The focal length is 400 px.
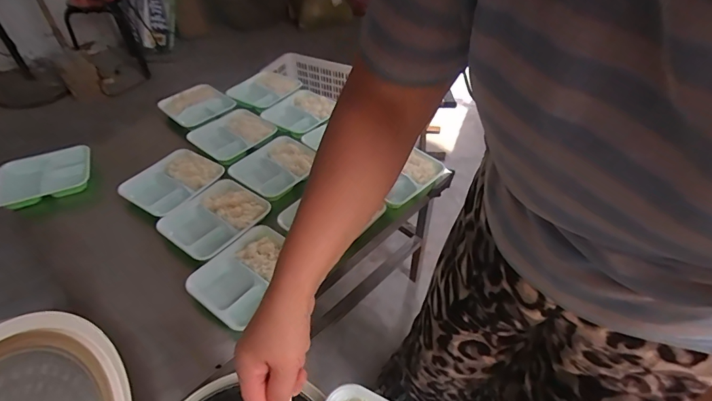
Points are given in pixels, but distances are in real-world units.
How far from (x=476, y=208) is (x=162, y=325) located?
0.621 metres

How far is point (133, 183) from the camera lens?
1008 millimetres

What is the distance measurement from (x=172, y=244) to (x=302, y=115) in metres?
0.595

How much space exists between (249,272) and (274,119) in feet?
1.996

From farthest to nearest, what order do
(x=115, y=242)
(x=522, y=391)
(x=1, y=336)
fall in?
1. (x=115, y=242)
2. (x=522, y=391)
3. (x=1, y=336)

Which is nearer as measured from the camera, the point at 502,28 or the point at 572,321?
the point at 502,28

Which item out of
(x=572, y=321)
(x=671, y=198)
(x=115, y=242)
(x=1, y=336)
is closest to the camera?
(x=671, y=198)

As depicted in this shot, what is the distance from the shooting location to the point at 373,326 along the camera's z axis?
139.6 cm

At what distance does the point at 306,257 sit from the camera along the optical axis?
1.214ft

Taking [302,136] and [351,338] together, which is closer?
[302,136]

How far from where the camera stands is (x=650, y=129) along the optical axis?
0.687ft

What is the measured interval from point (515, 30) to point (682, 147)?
11.0 cm

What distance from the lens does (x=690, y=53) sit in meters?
0.182

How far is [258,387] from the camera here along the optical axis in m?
0.361

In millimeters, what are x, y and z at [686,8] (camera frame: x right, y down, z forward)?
(146, -85, 176)

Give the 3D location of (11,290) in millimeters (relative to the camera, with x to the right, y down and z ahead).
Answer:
(-1171, 306, 1353)

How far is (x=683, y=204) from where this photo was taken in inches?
8.31

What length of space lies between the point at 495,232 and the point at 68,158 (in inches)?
44.09

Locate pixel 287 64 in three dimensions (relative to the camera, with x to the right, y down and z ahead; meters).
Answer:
(-0.370, -0.735, 2.156)

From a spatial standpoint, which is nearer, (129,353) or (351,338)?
(129,353)

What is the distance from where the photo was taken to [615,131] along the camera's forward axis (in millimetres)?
224

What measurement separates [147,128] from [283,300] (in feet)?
3.825

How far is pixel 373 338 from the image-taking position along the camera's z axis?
1367 mm
